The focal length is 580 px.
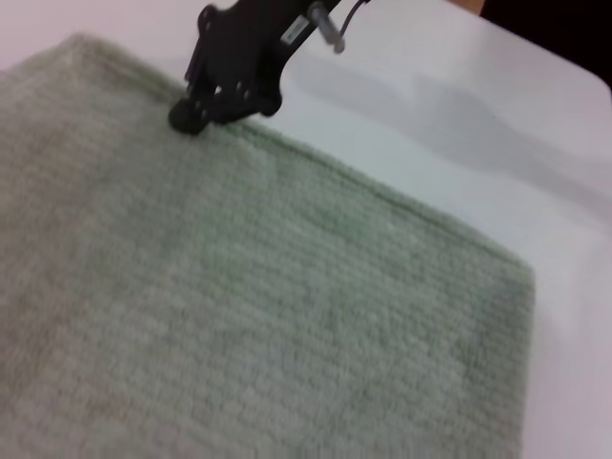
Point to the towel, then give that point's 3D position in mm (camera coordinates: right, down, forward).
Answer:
[240, 306], at (-32, 41, 319)

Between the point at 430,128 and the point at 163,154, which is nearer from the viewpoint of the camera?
the point at 163,154

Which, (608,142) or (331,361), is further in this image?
(608,142)

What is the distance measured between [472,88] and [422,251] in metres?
0.261

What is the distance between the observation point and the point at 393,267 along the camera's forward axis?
0.377 meters

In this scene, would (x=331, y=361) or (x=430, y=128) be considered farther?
(x=430, y=128)

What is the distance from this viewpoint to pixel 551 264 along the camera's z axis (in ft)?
1.434

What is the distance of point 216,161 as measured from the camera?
0.386m

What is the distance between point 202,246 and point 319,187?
0.335 feet

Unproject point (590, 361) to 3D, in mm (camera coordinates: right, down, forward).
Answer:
(189, 85, 383)

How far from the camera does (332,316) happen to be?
335 mm

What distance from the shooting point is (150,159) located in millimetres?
368

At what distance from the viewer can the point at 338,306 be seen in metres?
0.341

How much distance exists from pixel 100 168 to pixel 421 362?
0.220 meters

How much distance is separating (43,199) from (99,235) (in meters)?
0.038

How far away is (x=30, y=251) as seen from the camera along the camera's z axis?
300mm

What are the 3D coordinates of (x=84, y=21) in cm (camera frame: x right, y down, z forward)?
(-16.4, -16.0, 44.8)

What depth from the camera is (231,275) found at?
0.330m
